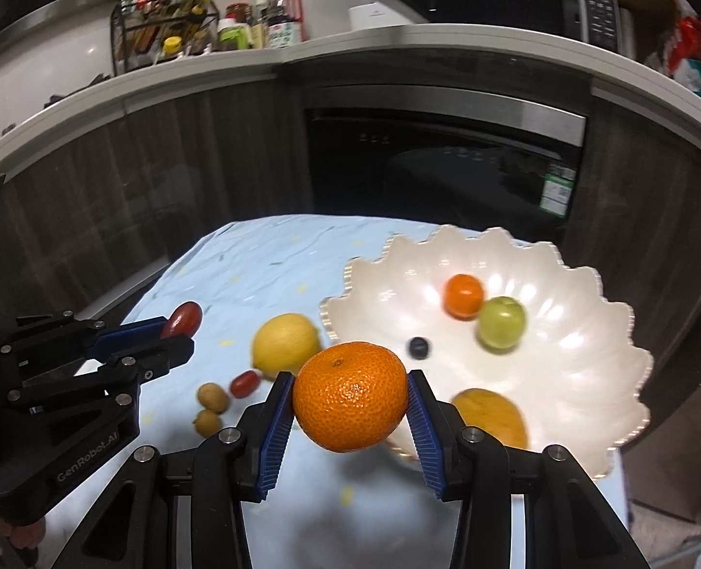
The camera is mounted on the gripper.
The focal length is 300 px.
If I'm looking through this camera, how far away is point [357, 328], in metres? Around 0.249 metres.
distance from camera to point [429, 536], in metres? Its depth is about 0.138 metres.
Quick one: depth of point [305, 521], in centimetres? Maybe 15.2 centimetres.
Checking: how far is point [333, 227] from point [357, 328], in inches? Close to 9.9 inches.
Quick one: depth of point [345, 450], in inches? The camera is 3.8 inches from point [345, 450].
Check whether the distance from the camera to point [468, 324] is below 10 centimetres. no
